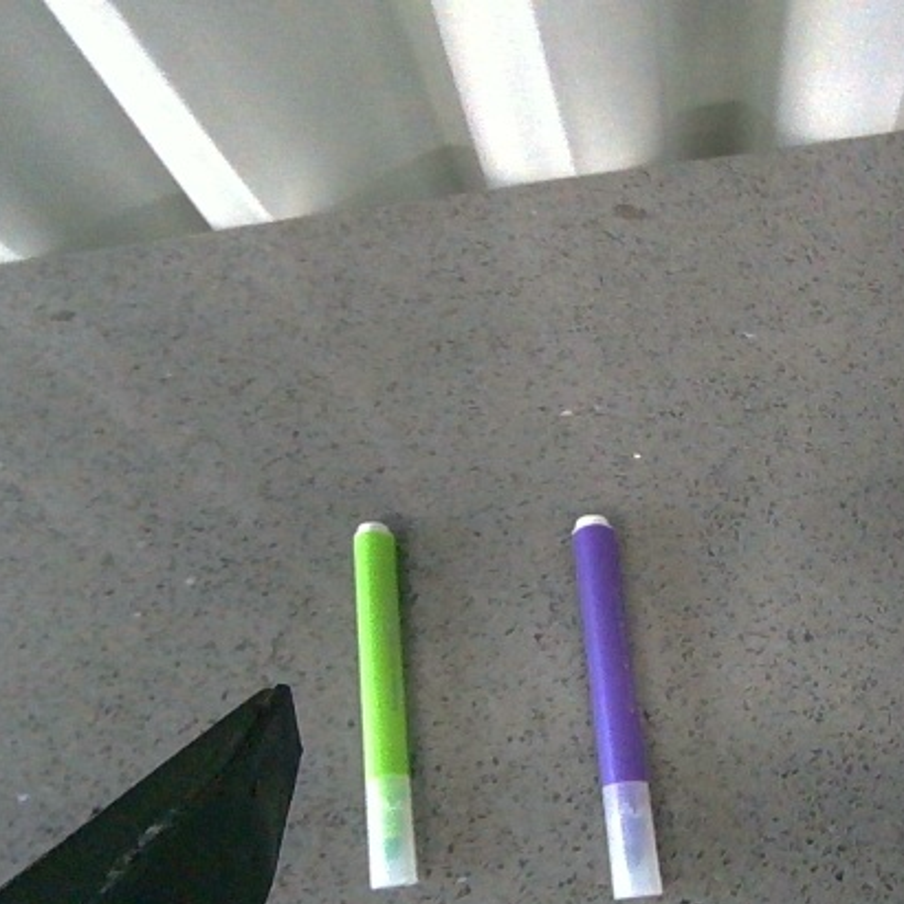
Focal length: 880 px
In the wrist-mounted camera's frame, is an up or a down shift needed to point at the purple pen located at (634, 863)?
Down
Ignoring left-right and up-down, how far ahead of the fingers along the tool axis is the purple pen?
About 11.2 cm
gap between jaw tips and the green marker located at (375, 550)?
About 24.7 cm
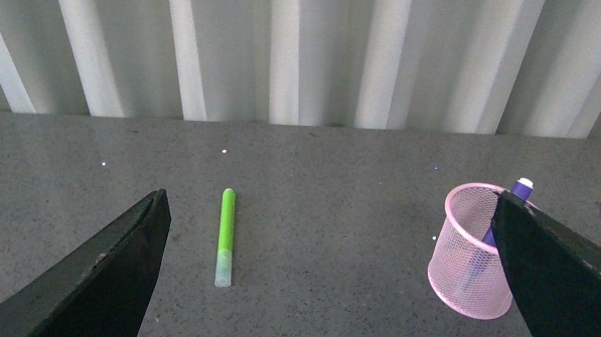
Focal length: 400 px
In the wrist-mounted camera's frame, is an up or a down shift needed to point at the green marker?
Down
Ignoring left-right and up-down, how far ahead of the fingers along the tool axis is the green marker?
About 23.6 cm
